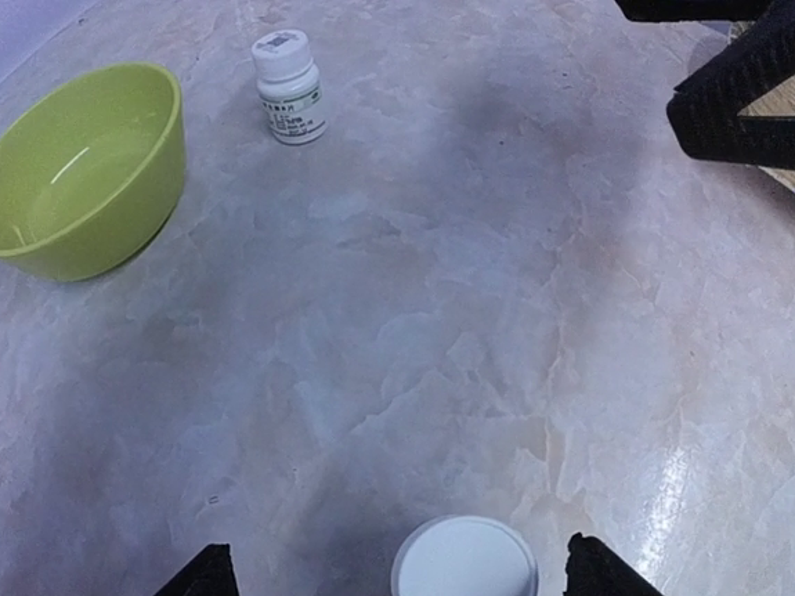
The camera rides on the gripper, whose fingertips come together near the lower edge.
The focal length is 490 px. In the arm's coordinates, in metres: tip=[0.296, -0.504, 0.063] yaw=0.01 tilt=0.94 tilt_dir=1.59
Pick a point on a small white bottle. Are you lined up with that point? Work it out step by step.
Small white bottle: at (465, 581)
Where the gripper would land if lowered vertically: (401, 568)
Error right in the picture ~ 0.013 m
Error up in the picture ~ -0.004 m
Picture right, in the arm's axes = (cos(yaw), sin(yaw)) = (cos(0.01), sin(0.01)) = (1.000, 0.010)
Picture up, in the arm's axes = (-sin(yaw), cos(yaw)) = (-0.010, 1.000)
Move = error right * picture right + error up * picture up = 0.013 * (1.000, 0.010) + (-0.004) * (-0.010, 1.000) = (0.013, -0.004) m
Target = tip + move = (0.296, -0.504) + (0.013, -0.004) = (0.309, -0.508) m
Length of the move = sqrt(0.013**2 + (-0.004)**2) = 0.014 m
Lined up (within 0.02 m)? 0.014 < 0.02, so yes
